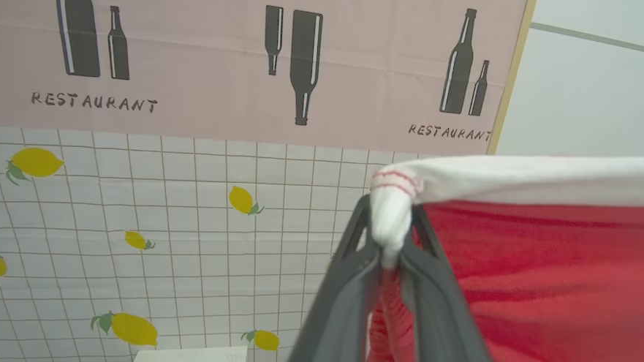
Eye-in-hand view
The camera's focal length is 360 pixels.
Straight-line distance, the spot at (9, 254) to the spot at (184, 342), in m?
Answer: 0.343m
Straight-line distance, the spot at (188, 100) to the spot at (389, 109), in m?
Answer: 0.327m
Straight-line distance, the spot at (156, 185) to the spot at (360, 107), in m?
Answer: 0.367m
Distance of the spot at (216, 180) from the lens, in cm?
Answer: 64.2cm
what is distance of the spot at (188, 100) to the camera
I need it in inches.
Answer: 23.0in
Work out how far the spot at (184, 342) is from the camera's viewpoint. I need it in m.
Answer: 0.779m
